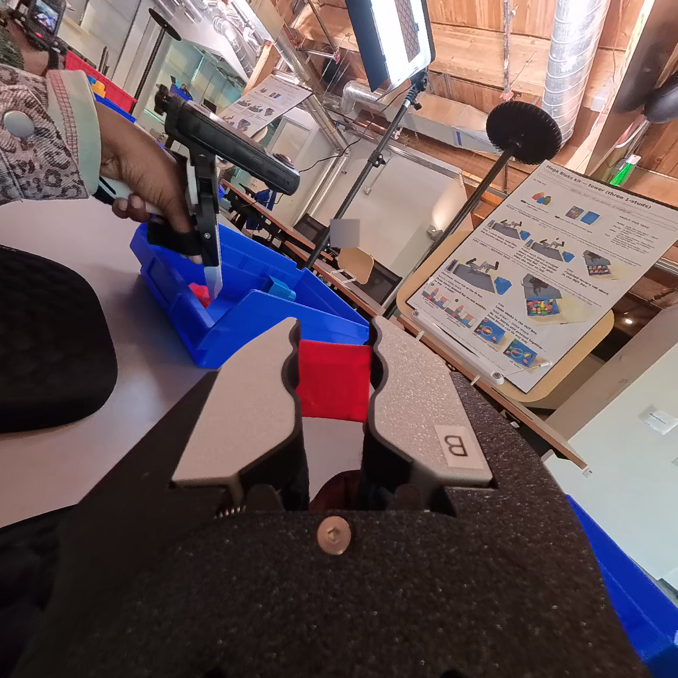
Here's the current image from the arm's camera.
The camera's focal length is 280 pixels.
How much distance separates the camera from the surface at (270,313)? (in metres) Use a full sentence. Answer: From the viewpoint of this photo, the surface at (270,313) is 0.28 metres away.
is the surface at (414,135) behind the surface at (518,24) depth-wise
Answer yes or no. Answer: yes
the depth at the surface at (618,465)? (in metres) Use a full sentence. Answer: The surface at (618,465) sits 3.47 metres from the camera.
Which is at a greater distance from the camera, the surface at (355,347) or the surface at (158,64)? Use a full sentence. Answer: Seen from the camera, of the surface at (355,347) and the surface at (158,64) the further one is the surface at (158,64).
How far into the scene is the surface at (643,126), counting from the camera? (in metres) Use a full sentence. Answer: Measured from the camera, the surface at (643,126) is 2.36 metres away.
